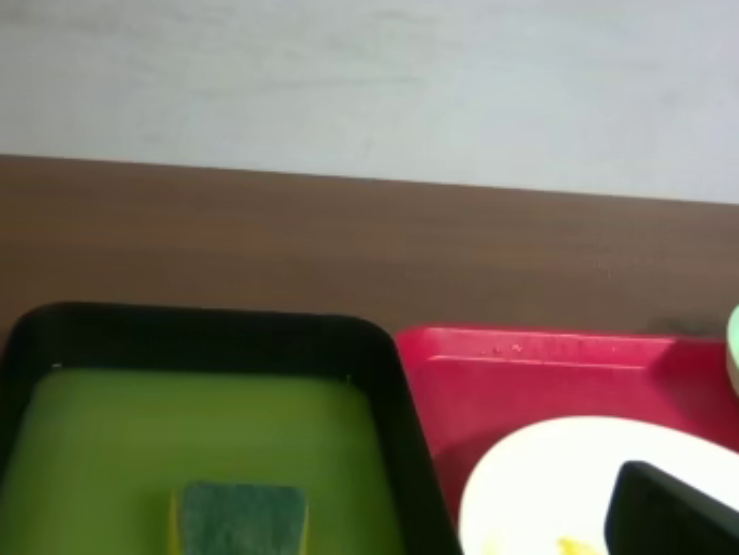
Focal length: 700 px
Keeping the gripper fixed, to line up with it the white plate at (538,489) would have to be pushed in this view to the left.
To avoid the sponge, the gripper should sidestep right.
